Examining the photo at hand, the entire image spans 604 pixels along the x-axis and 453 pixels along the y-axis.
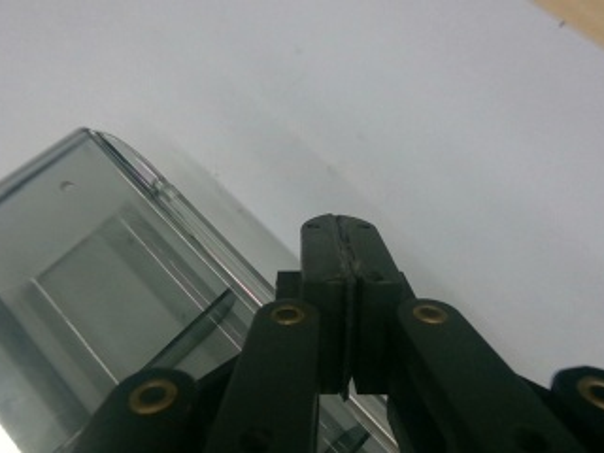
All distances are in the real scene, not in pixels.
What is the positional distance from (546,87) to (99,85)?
20.7 cm

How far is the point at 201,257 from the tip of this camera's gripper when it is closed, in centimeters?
6.6

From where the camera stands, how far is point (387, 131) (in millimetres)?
181

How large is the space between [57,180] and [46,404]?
0.292 ft

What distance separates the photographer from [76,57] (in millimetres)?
192

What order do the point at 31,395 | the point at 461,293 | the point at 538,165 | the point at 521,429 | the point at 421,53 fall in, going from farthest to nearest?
the point at 421,53 > the point at 538,165 > the point at 461,293 > the point at 31,395 > the point at 521,429

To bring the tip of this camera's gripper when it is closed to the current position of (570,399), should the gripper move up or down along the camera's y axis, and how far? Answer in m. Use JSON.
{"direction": "down", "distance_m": 0.017}

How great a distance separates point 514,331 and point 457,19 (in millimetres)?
153

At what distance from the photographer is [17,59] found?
0.191 meters

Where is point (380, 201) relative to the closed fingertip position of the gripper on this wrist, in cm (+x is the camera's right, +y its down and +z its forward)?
(2.4, -1.7, 5.6)

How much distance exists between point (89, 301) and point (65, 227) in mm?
33

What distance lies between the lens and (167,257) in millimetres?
157

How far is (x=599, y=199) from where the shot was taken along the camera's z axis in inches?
6.72

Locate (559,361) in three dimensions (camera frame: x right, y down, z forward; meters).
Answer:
(0.093, 0.049, 0.147)

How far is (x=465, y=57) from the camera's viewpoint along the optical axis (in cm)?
19.7

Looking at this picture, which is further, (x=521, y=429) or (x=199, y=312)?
(x=199, y=312)

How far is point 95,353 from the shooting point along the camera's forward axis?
0.144 metres

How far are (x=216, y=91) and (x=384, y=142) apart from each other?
0.079 meters

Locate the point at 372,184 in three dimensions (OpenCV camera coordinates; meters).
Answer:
(0.029, -0.018, 0.171)

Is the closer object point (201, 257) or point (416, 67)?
point (201, 257)

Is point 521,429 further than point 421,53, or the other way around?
point 421,53

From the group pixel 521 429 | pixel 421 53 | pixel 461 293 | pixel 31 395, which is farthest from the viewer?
pixel 421 53

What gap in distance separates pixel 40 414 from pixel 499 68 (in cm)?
22.9

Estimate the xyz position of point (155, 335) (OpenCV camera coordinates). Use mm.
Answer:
(-53, 39, 147)

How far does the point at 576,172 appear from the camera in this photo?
17.5 centimetres

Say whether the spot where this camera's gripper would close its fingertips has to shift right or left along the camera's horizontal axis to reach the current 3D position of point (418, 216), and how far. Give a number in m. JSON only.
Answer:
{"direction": "right", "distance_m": 0.039}

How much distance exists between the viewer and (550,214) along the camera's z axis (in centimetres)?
16.8
